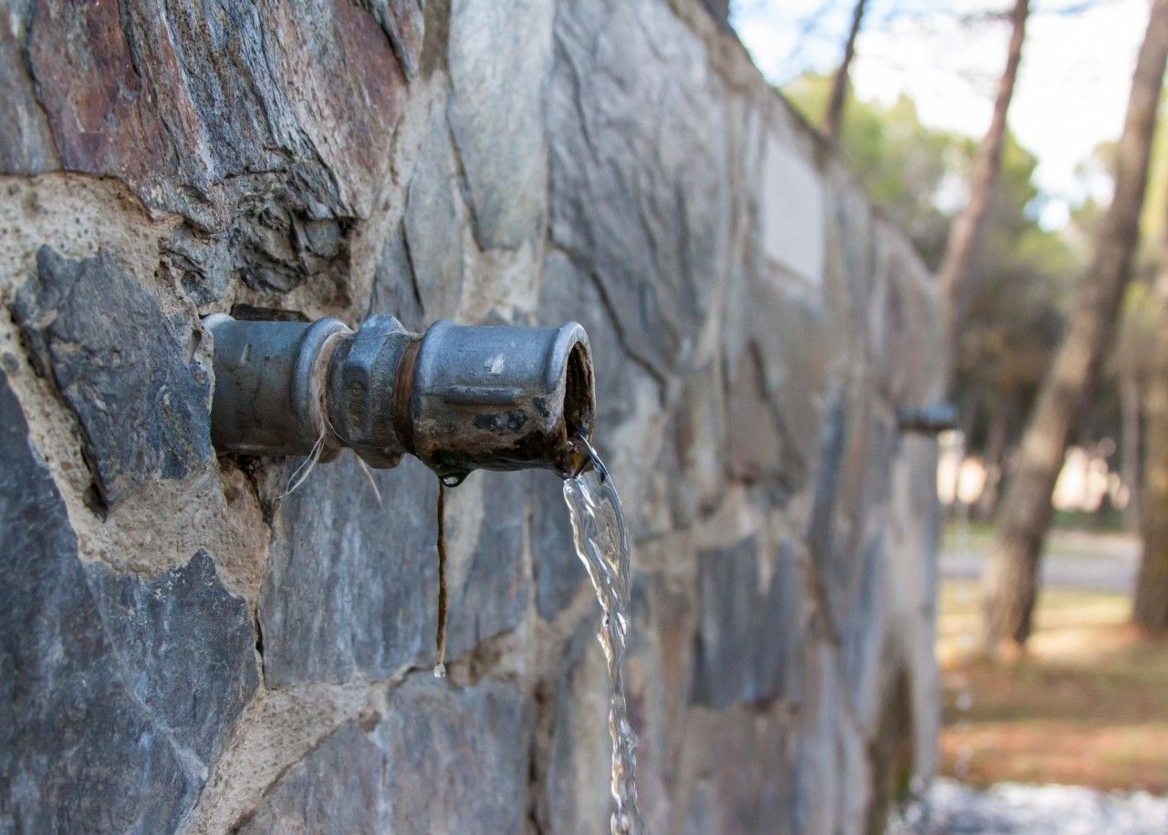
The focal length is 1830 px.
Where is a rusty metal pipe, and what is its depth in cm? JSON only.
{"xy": [403, 391], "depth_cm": 48.2}
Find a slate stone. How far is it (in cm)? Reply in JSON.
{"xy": [117, 370], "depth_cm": 46.2}
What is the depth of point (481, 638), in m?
0.609
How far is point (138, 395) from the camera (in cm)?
46.7
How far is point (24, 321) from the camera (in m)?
0.444
